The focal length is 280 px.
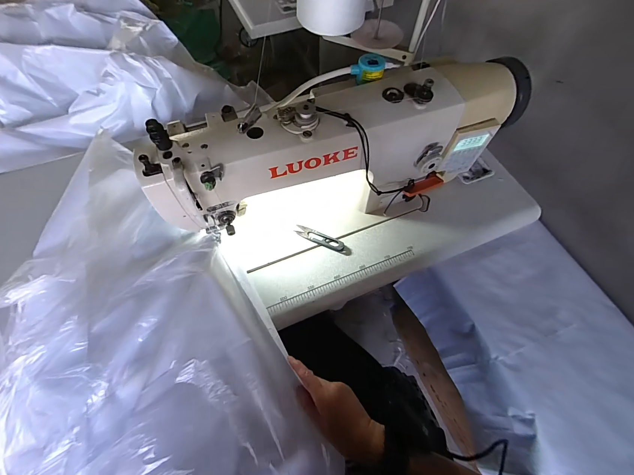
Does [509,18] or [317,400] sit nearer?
[317,400]

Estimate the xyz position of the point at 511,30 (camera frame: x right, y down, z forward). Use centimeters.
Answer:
(56.3, -60.3, 80.6)

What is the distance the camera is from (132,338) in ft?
1.443

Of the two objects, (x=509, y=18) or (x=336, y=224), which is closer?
(x=336, y=224)

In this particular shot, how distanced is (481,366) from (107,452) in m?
0.761

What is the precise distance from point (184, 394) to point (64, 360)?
181 millimetres

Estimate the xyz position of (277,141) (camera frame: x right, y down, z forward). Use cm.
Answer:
(-5.0, -12.2, 35.1)

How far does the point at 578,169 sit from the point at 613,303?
37.2 cm

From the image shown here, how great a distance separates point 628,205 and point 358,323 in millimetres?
924

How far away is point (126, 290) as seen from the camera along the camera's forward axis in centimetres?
45.8

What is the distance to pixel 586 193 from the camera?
2.524 ft

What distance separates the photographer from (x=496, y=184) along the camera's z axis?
602 mm

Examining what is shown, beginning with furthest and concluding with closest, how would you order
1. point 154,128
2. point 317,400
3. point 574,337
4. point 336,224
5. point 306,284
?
1. point 574,337
2. point 336,224
3. point 306,284
4. point 317,400
5. point 154,128

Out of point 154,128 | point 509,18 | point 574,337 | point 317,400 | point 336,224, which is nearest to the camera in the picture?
point 154,128

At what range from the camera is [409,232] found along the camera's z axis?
55.3 cm

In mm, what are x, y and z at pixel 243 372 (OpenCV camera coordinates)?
(-115, 210, 430)

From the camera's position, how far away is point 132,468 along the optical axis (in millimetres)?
367

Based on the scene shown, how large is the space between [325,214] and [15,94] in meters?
0.979

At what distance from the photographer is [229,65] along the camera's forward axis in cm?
213.9

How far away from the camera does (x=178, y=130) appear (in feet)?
1.186

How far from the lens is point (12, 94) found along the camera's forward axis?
79.3cm

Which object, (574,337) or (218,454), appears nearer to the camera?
(218,454)

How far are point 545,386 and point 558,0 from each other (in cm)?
93.7
